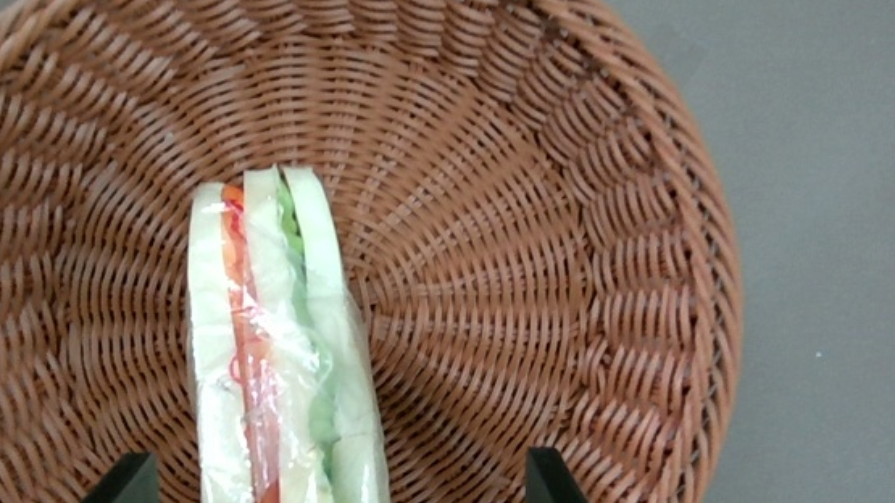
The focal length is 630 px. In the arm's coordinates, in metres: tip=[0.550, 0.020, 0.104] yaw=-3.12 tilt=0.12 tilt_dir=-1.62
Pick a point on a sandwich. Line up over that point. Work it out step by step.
Sandwich: pixel (286, 399)
Where the gripper would land: (338, 424)
Error right in the picture ≈ -0.015 m
Error up in the picture ≈ 0.005 m
Picture right, in the arm's axes = (cos(yaw), sin(yaw)) = (cos(-3.12), sin(-3.12)) = (-1.000, -0.022)
Picture up, in the arm's axes = (-sin(yaw), cos(yaw)) = (0.022, -1.000)
Move = error right * picture right + error up * picture up = -0.015 * (-1.000, -0.022) + 0.005 * (0.022, -1.000) = (0.015, -0.005) m
New position = tip + move = (0.550, 0.020) + (0.015, -0.005) = (0.565, 0.015) m
Length of the move = sqrt(0.015^2 + (-0.005)^2) = 0.016 m
Lined up before moving (within 0.02 m)? 0.016 < 0.02, so yes
